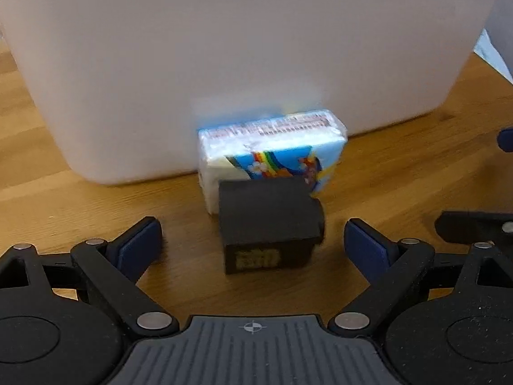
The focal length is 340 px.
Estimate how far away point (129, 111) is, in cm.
12.7
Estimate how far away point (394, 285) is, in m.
0.073
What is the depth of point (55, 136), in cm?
14.1
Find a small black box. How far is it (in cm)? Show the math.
Pixel: (270, 221)
Opposite edges: (219, 227), (324, 220)
Apparent span = √((324 - 219)² + (227 - 220)²) = 105 px
Physical span ≈ 4.1 cm
Distance from the camera = focal length × physical span / apparent span = 340 × 4.1 / 105 = 13.3 cm
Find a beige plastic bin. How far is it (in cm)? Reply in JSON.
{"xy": [165, 24], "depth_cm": 10.3}
